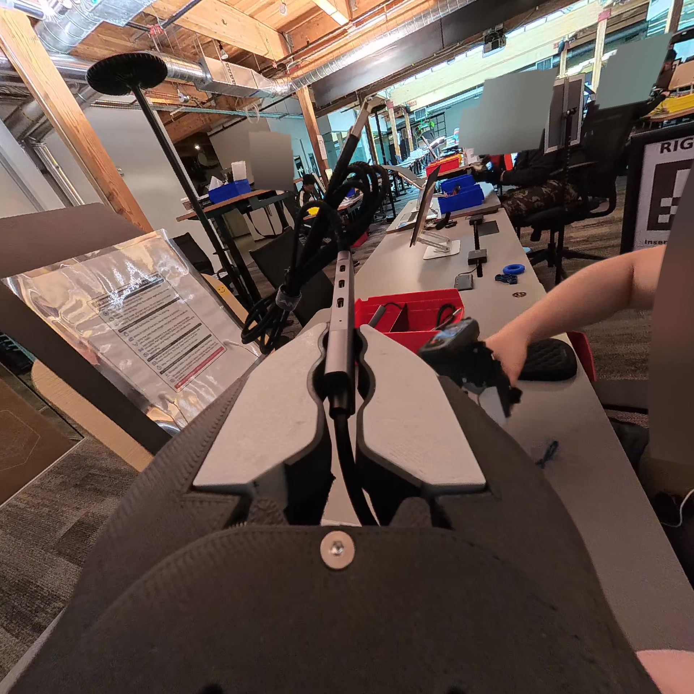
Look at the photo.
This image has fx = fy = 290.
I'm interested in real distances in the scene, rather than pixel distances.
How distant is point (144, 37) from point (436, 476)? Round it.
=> 606 cm
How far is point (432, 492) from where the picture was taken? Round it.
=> 6 cm
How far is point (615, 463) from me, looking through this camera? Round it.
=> 39 cm
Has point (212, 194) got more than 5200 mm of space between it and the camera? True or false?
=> false
